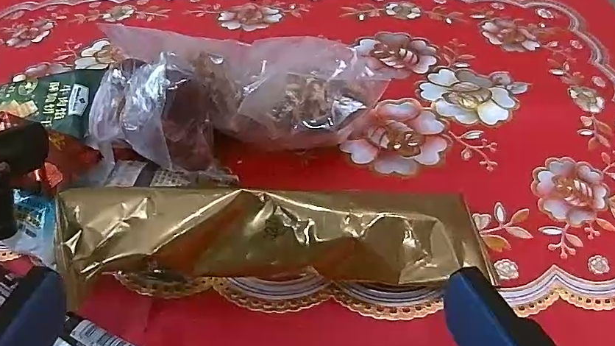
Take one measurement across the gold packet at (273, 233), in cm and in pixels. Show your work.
True size ≈ 3.3 cm
Edge pixels: (273, 190), (275, 279)
Size in the image = √((275 − 273)² + (279 − 190)²) = 89 px
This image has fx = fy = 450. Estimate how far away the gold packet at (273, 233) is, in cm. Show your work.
Distance from the camera = focal length × true size / size in the image = 450 × 3.3 / 89 = 16.7 cm
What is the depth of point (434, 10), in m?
0.326
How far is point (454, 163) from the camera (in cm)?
21.9
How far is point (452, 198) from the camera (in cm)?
18.4
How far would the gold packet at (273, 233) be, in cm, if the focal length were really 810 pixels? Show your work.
Distance from the camera = focal length × true size / size in the image = 810 × 3.3 / 89 = 30.0 cm
